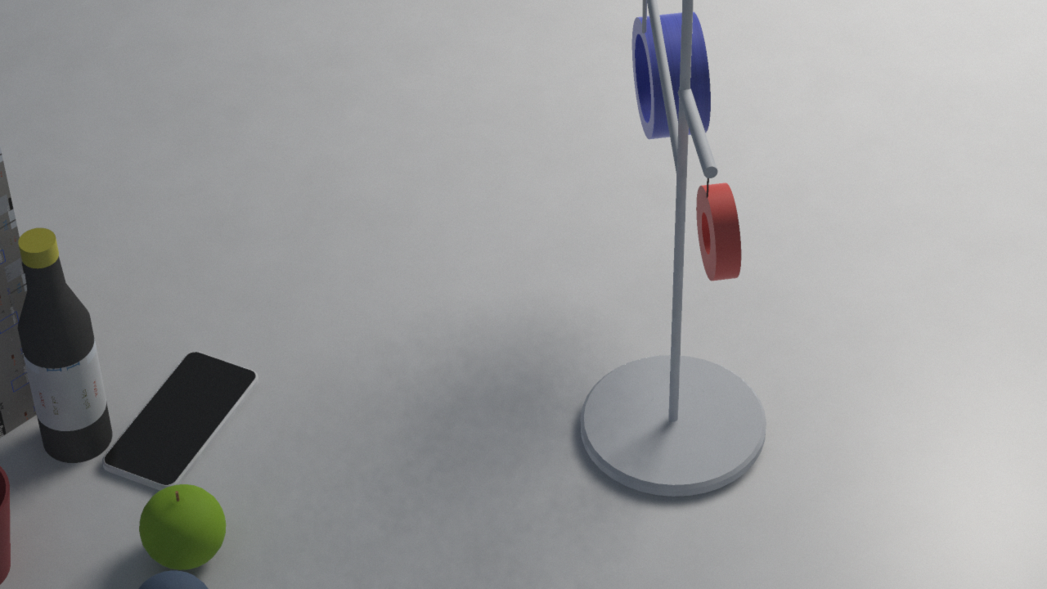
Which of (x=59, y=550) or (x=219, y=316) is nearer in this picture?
(x=59, y=550)

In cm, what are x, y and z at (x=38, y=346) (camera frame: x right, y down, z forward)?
(-39.8, 4.3, 203.5)

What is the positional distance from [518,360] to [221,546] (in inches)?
13.20

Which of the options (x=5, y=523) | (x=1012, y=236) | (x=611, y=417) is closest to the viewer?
(x=5, y=523)

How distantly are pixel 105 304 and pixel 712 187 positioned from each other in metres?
0.682

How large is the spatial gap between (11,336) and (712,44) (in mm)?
816

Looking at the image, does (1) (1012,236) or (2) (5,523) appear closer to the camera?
(2) (5,523)

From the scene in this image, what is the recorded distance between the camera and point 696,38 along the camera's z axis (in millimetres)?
2067

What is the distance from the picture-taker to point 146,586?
1.949 metres

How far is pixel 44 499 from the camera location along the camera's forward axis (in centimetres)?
210.0

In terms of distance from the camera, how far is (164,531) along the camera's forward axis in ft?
6.556

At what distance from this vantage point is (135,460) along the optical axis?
2119 millimetres

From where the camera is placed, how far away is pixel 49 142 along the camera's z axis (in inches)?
96.05

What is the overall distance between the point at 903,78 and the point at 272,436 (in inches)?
30.22

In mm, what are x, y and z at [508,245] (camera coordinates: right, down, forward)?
(-14, -45, 2319)

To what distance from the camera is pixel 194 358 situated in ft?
7.240

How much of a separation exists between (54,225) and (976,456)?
2.906 feet

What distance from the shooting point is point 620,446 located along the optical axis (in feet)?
6.933

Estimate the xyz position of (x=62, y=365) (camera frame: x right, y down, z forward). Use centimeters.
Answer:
(-38.0, 5.8, 204.9)

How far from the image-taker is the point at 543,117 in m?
2.455

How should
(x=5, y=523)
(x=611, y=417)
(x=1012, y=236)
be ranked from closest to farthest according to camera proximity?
(x=5, y=523) < (x=611, y=417) < (x=1012, y=236)

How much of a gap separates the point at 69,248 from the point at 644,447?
597mm

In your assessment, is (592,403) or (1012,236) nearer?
(592,403)
